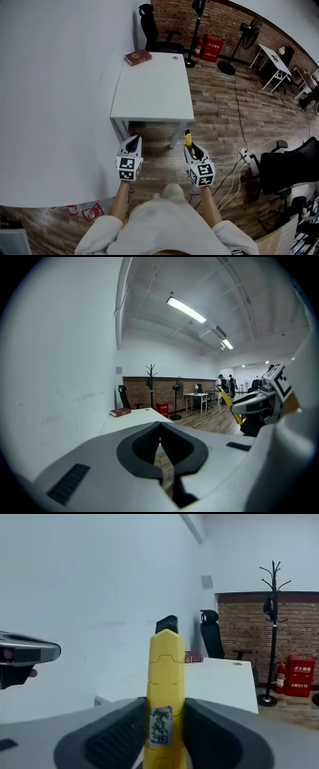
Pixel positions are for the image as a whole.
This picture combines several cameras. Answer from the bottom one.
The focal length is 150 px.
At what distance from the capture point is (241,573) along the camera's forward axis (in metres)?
1.937

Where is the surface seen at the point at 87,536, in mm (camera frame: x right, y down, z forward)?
(-299, -414, 502)

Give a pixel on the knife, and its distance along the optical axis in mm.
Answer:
(165,714), 106 mm

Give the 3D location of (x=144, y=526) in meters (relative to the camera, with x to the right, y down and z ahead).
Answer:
(-0.100, -0.730, 0.819)

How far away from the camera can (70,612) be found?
50.8 centimetres

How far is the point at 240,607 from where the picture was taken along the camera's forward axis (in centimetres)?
216.8

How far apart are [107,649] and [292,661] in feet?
7.678

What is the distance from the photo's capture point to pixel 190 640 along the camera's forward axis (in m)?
1.743

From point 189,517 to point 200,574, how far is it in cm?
82.3

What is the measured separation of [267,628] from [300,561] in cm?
110.0

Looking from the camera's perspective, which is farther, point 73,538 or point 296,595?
point 296,595

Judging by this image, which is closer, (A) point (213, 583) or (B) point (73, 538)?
(B) point (73, 538)

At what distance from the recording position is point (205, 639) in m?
1.638

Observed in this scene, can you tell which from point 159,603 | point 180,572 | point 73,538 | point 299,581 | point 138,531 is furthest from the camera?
point 299,581

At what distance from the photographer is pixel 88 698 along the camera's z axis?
60.4 cm

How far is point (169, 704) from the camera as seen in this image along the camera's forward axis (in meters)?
0.108

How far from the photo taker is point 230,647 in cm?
234.7

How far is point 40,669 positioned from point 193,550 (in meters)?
1.986
